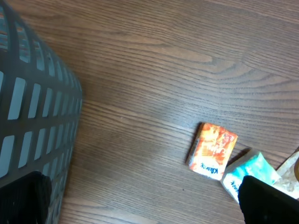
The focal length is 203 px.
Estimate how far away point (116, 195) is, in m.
0.335
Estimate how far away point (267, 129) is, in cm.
32.8
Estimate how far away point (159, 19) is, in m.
0.334
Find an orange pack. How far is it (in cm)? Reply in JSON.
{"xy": [212, 150], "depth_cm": 30.4}
